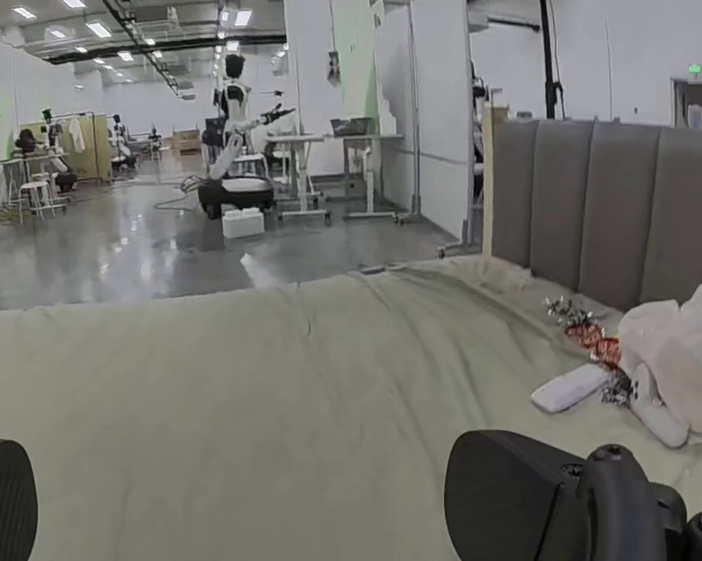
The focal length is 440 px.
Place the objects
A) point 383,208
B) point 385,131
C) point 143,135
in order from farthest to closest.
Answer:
point 143,135
point 383,208
point 385,131

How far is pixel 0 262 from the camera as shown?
2.831 m

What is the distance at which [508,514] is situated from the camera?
0.270ft

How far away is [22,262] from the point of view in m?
2.830

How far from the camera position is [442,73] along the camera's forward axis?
2.811 meters

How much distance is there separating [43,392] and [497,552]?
679 mm

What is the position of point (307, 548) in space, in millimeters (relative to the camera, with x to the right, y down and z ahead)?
(-27, 247, 361)

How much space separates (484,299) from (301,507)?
0.591m

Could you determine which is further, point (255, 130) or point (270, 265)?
point (255, 130)

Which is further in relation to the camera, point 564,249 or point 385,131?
point 385,131

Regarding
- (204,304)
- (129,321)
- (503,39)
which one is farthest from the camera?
(503,39)

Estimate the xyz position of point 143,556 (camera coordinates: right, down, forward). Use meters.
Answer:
(-0.172, 0.261, 0.324)

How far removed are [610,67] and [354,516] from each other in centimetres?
858.5

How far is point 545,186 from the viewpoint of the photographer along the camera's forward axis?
922 mm

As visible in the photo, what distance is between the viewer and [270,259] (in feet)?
9.378

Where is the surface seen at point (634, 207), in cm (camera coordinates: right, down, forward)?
(52.4, -11.4, 70.6)

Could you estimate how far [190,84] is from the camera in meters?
6.299

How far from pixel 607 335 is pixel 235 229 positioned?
3008 mm

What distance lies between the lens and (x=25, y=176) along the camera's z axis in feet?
15.351

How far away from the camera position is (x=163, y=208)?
4.554 meters

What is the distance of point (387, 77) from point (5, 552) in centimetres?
422.8

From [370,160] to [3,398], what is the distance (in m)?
3.810

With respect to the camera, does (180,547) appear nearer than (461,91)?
Yes
